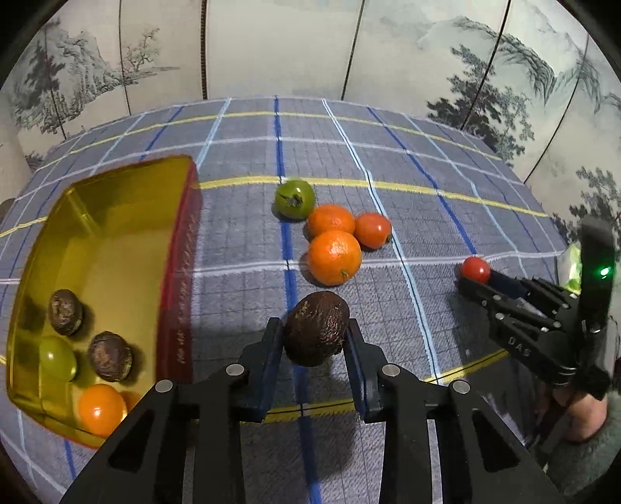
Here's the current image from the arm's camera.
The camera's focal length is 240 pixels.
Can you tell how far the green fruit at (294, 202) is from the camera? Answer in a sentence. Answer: The camera is separated from the green fruit at (294, 202) by 19.3 cm.
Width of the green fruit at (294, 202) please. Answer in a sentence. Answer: The real width of the green fruit at (294, 202) is roughly 3.5 cm.
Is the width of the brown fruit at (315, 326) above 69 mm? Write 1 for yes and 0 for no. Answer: 0
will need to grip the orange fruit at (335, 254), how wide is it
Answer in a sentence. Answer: To fit around the orange fruit at (335, 254), the fingers should spread 4.0 cm.
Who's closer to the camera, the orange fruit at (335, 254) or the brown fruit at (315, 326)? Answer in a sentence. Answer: Out of the orange fruit at (335, 254) and the brown fruit at (315, 326), closest to the camera is the brown fruit.
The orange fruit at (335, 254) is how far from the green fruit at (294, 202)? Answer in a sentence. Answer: The green fruit at (294, 202) and the orange fruit at (335, 254) sit about 6.5 cm from each other.
